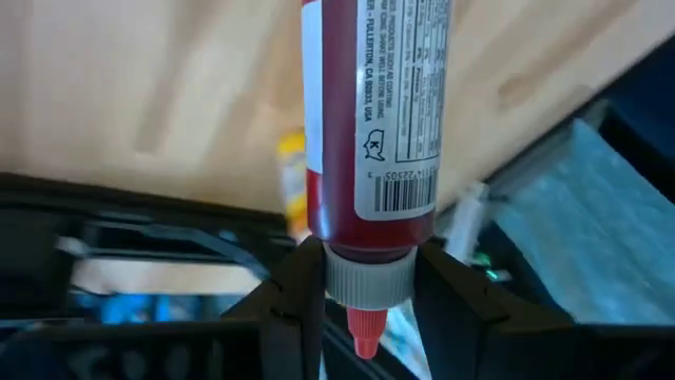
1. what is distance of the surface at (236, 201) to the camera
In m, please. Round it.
0.30 metres
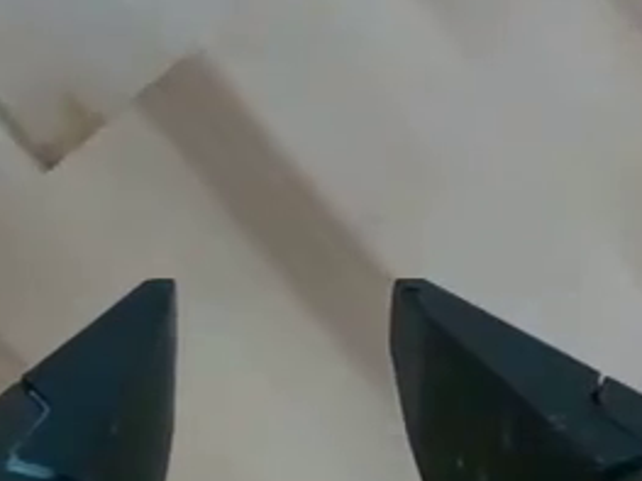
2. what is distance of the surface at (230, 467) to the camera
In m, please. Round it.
0.19 metres
